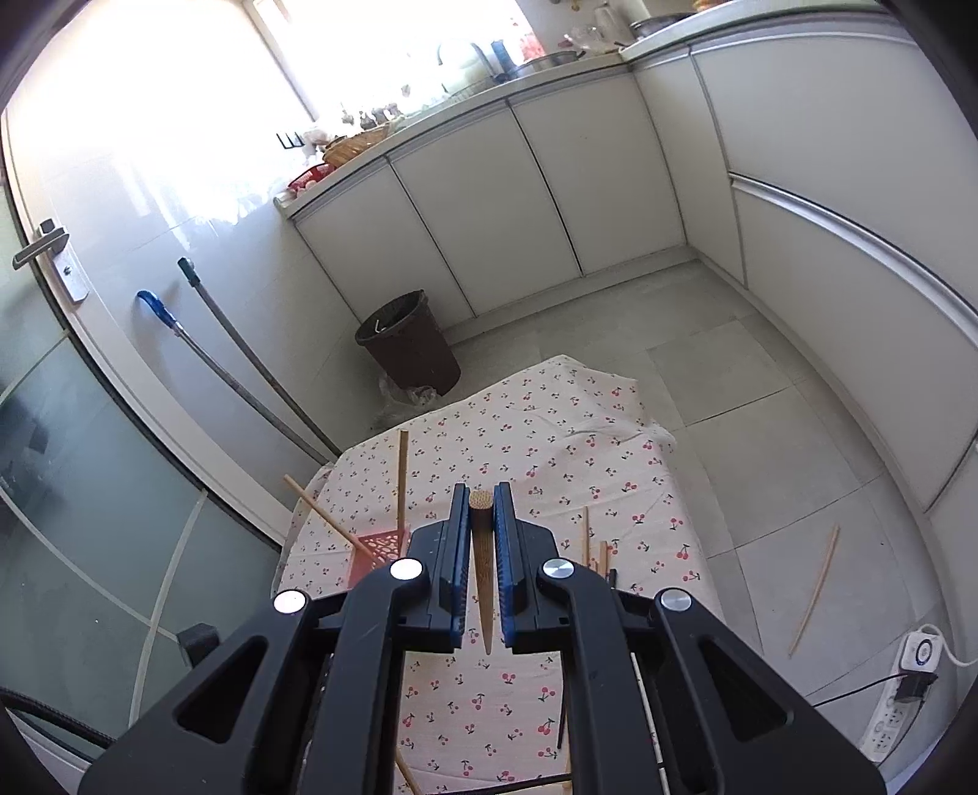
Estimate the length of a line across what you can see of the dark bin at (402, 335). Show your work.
Real size: about 21.6 cm
Edges: (380, 365), (442, 335)
Apparent size = sqrt((442 - 380)^2 + (365 - 335)^2) = 69 px
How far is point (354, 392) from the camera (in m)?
1.185
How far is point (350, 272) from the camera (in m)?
1.216
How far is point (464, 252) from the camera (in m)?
1.173
